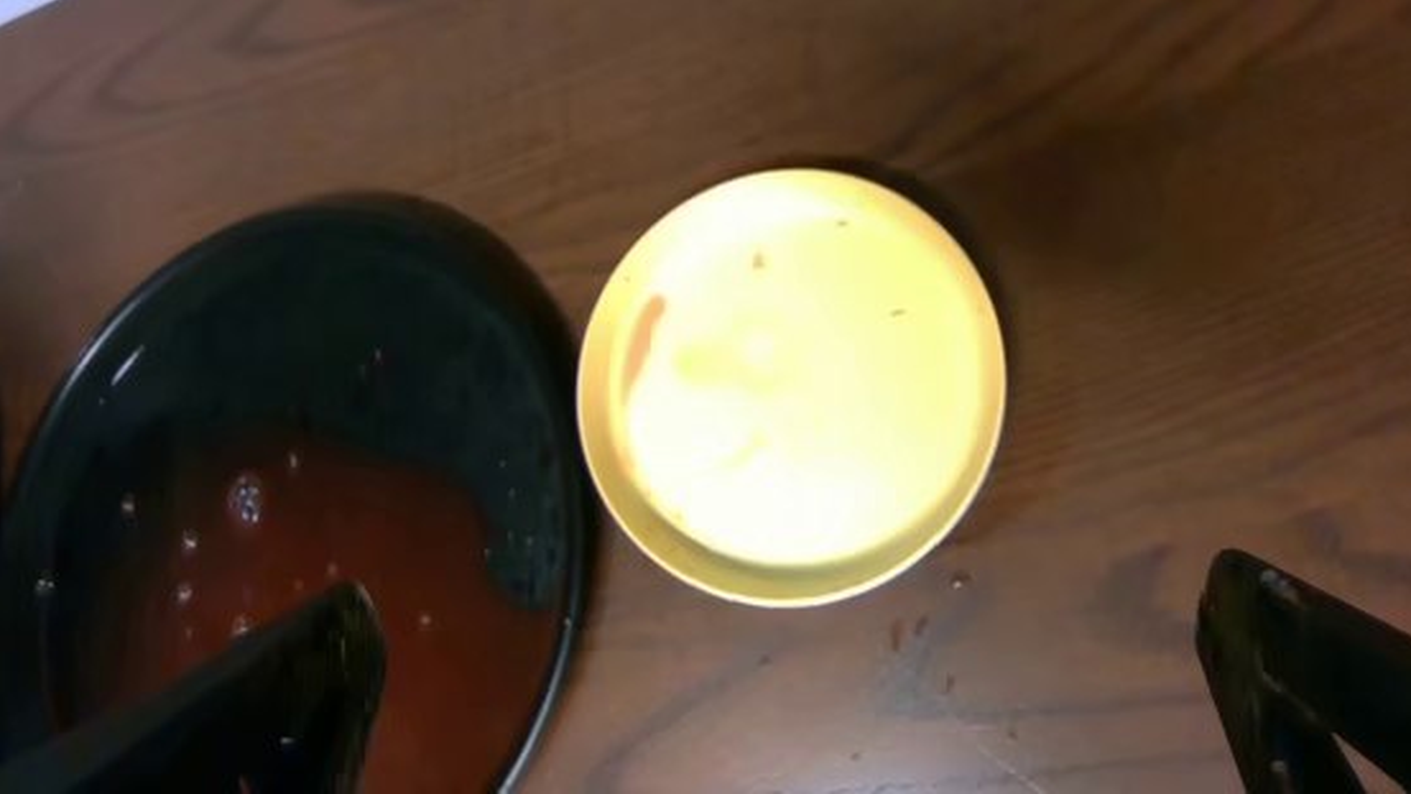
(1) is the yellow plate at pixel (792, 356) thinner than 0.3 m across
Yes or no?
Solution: Yes.
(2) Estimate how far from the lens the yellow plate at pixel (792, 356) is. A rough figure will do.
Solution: I'd estimate 37 cm.
